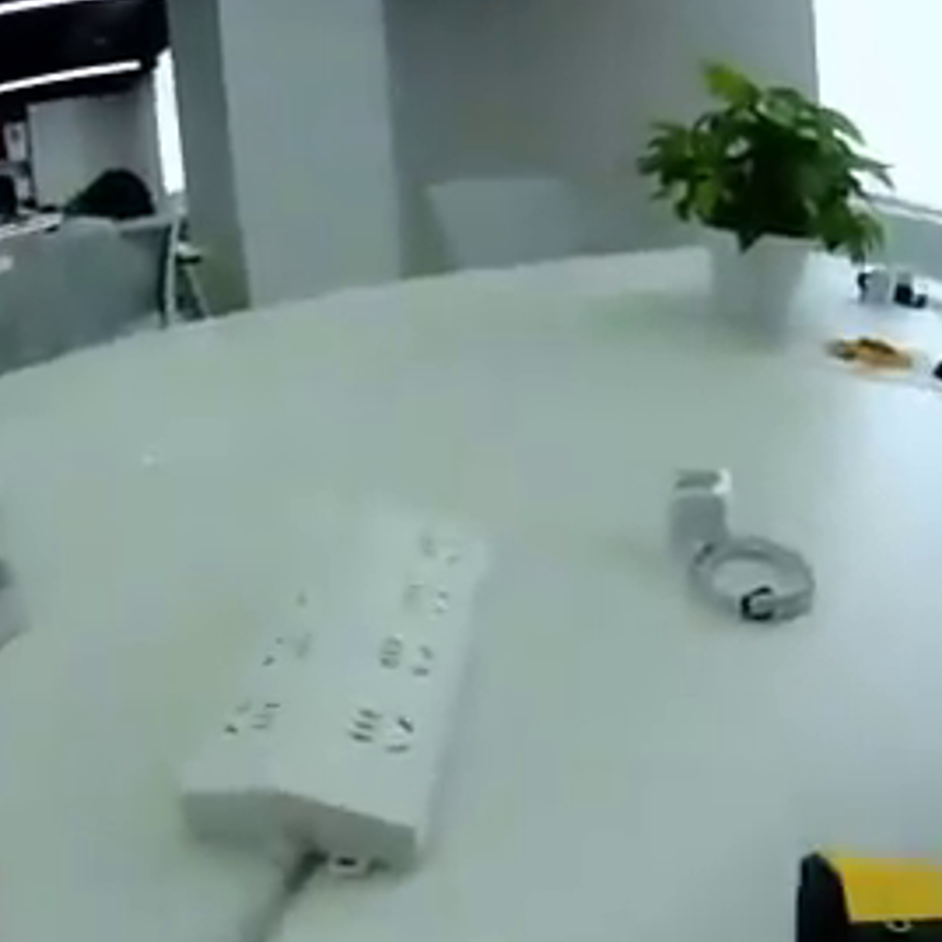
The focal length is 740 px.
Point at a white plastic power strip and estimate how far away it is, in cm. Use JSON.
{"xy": [327, 747], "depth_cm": 26.0}
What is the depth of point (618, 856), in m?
0.236
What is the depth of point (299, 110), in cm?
253.5
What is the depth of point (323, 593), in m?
0.353
